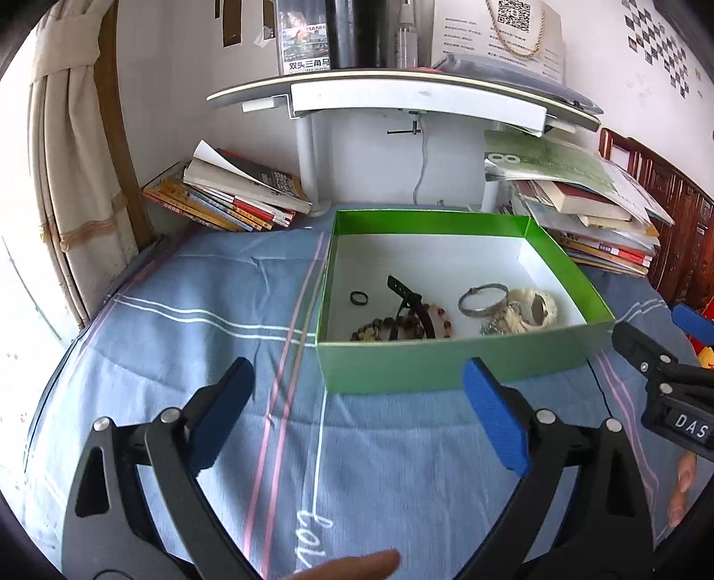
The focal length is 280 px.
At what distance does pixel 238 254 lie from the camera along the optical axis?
1.281ft

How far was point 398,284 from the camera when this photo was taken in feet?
0.958

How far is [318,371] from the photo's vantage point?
239 millimetres

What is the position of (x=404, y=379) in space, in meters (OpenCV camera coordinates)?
(0.037, 0.075, 0.201)

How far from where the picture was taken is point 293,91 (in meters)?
0.196

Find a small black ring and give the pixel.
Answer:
(358,298)

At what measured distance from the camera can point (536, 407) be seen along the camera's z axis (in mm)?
191

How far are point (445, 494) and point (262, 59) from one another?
659mm

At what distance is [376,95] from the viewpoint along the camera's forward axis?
0.642ft

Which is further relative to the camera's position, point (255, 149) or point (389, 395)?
point (255, 149)

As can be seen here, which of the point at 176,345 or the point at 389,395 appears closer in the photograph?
the point at 389,395

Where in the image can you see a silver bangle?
(482, 299)

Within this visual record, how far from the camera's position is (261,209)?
41.9 centimetres

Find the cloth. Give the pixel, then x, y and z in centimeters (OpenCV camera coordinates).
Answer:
(200, 312), at (-18.7, 3.5, 29.0)

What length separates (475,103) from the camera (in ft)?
0.621

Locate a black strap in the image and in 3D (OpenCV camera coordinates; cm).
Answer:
[426, 321], at (6.7, 3.6, 25.8)

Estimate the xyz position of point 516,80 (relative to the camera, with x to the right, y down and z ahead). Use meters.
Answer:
(0.177, -0.227, 0.203)

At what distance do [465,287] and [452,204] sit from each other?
0.301 meters

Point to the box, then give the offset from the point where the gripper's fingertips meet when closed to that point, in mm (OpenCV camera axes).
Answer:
[450, 363], offset (69, 24, 57)

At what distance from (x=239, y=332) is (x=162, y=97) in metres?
0.523

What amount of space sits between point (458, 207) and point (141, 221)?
0.634 m

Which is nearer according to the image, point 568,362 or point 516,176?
point 568,362
